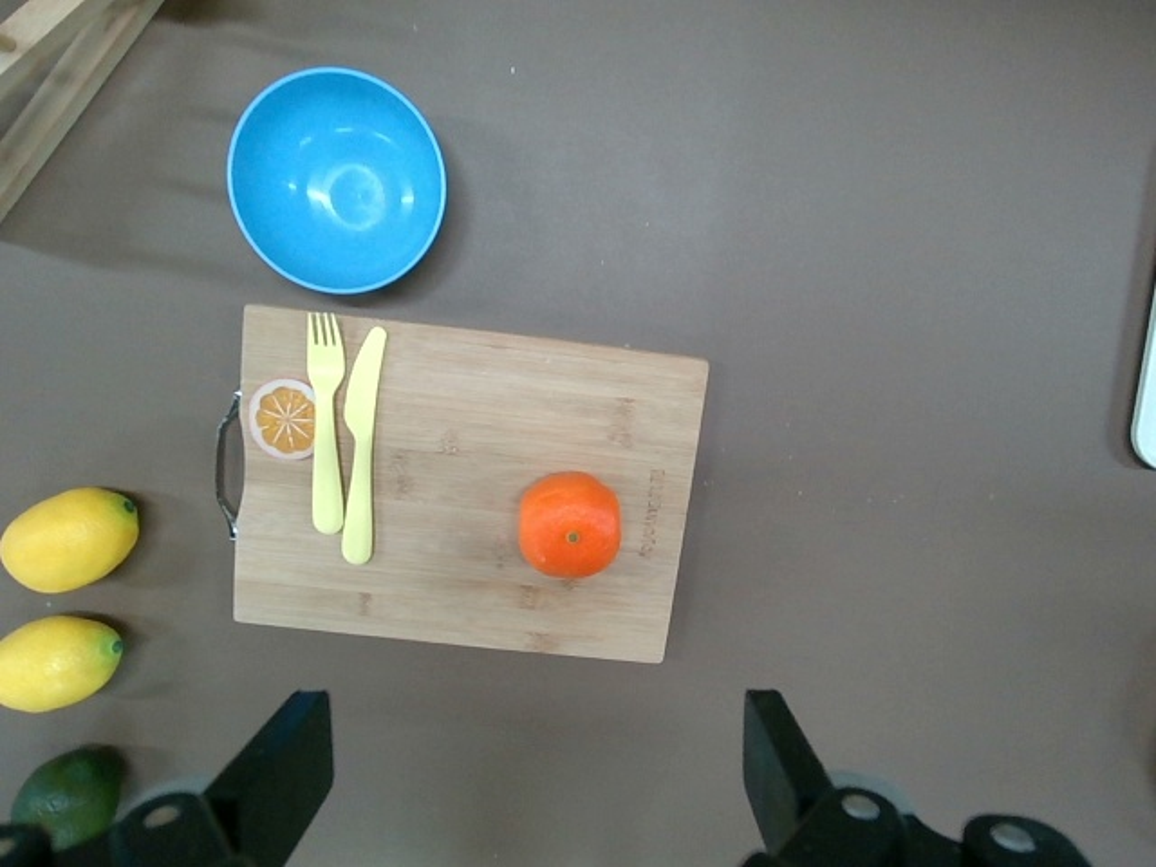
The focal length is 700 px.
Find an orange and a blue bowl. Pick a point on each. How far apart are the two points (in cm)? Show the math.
Orange: at (568, 515), depth ≈ 46.1 cm
Blue bowl: at (335, 158), depth ≈ 46.5 cm
Gap in the image plane ≈ 28.5 cm
Depth gap = 46.5 - 46.1 = 0.4 cm
Total distance = sqrt(gap in the image plane^2 + depth gap^2) = sqrt(28.5^2 + 0.4^2) = 28.5 cm
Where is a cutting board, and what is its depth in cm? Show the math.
Pixel: (483, 410)
Edges: (245, 463), (686, 510)
Apparent span = sqrt((686 - 245)^2 + (510 - 463)^2) = 443 px
Physical span ≈ 32.4 cm
Distance from the camera = focal length * physical span / apparent span = 700 * 32.4 / 443 = 51.2 cm
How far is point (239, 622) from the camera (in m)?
0.54
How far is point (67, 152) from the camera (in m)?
0.47
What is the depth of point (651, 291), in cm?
50.6
